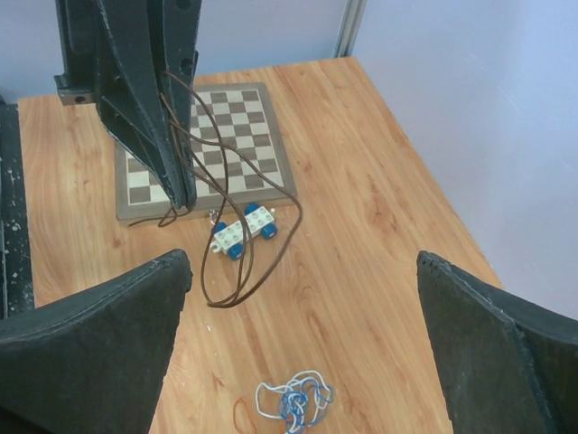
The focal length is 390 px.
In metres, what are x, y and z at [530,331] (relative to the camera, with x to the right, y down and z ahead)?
(0.045, 0.021, 0.069)

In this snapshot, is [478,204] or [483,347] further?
[478,204]

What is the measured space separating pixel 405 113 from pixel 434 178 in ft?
0.50

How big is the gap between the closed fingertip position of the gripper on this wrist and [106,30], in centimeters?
14.9

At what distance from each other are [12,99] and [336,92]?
0.65m

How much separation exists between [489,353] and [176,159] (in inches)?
7.63

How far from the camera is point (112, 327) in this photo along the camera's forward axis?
0.10 m

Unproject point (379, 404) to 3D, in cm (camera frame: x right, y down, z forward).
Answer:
(12.9, 26.5, 53.8)

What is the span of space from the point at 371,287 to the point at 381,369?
12.6cm

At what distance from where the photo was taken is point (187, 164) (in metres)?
0.23

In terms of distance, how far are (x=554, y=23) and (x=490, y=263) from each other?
39.2 centimetres

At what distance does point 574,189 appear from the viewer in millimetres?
492

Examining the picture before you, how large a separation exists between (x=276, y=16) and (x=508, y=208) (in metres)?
0.60

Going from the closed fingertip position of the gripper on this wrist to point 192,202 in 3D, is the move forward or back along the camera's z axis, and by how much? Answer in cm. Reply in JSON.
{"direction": "forward", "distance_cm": 9.1}

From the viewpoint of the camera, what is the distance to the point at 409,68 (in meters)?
0.75

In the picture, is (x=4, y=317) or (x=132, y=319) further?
(x=4, y=317)

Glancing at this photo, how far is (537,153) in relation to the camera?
53.2 cm

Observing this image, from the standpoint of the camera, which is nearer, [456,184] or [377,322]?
[377,322]

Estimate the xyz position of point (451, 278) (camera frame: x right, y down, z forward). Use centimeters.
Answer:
(4.8, 1.8, 11.0)

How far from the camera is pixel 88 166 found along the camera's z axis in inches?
26.89

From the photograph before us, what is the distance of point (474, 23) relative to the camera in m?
0.58

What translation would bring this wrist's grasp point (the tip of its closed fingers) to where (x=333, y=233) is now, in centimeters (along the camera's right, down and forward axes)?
(7.3, 1.2, 52.1)

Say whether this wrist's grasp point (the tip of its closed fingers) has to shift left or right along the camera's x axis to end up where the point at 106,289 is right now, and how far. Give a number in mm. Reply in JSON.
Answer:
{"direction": "left", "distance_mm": 53}

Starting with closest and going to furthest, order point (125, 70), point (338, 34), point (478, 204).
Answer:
1. point (125, 70)
2. point (478, 204)
3. point (338, 34)

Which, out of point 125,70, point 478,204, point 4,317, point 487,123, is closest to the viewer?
point 125,70

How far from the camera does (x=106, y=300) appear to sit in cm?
9.7

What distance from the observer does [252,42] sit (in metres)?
0.85
